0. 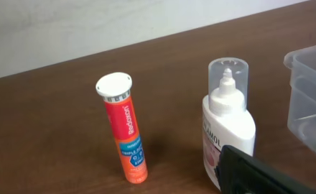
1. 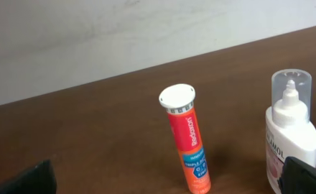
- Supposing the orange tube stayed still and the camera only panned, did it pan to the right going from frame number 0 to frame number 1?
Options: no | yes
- no
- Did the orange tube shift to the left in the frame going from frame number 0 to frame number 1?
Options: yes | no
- no
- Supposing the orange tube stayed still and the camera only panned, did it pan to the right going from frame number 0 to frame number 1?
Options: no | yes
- no
